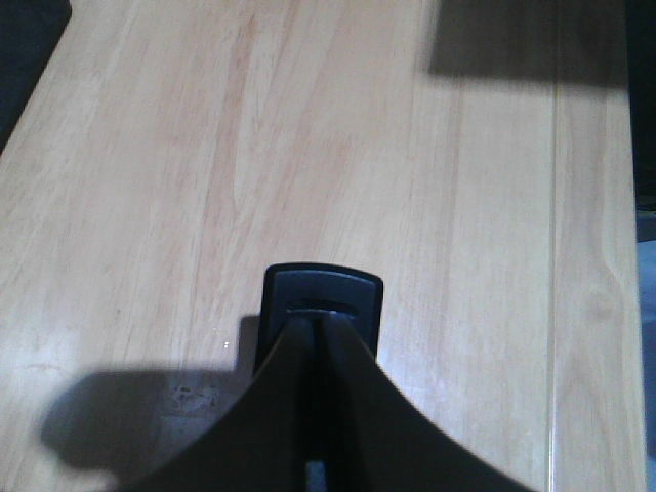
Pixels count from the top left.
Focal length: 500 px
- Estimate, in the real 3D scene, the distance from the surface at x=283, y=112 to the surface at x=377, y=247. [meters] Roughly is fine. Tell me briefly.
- The distance from the surface at x=283, y=112 to the surface at x=377, y=247 is 0.08 meters.
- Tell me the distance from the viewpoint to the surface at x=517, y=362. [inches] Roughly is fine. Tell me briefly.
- Seen from the camera, the surface at x=517, y=362 lies at a depth of 8 inches.
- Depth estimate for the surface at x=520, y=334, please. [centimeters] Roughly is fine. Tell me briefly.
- The surface at x=520, y=334 has a depth from the camera of 22 centimeters.
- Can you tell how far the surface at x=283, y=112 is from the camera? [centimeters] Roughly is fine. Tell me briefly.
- From where the picture was taken, the surface at x=283, y=112 is about 25 centimeters away.
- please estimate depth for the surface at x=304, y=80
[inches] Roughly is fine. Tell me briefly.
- The camera sees the surface at x=304, y=80 at a depth of 10 inches.
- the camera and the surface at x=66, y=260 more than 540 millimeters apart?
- No
